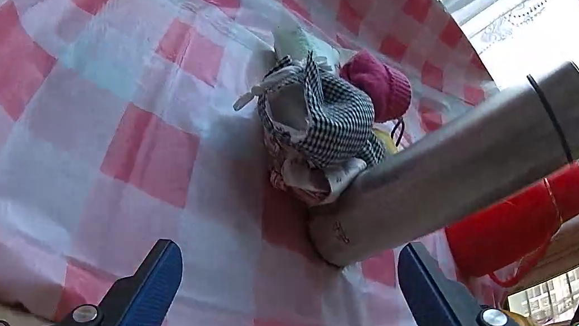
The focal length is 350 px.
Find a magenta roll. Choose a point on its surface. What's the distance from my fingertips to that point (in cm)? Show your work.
Where the fingertips would meet: pixel (288, 242), depth ~ 13.1 cm
Magenta roll: pixel (378, 84), depth ~ 32.6 cm
Forward = object depth - fingertip depth = 32.6 - 13.1 = 19.5 cm
Right of the fingertips ~ 8.8 cm
Down from the fingertips ~ -10.1 cm
Straight-line distance = sqrt(forward**2 + right**2 + down**2) = sqrt(19.5**2 + 8.8**2 + (-10.1)**2) = 23.7 cm
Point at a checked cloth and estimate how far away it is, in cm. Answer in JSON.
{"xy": [323, 118], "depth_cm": 21.1}
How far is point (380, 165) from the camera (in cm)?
23.4
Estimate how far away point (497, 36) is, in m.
0.701
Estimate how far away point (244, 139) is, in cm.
26.3
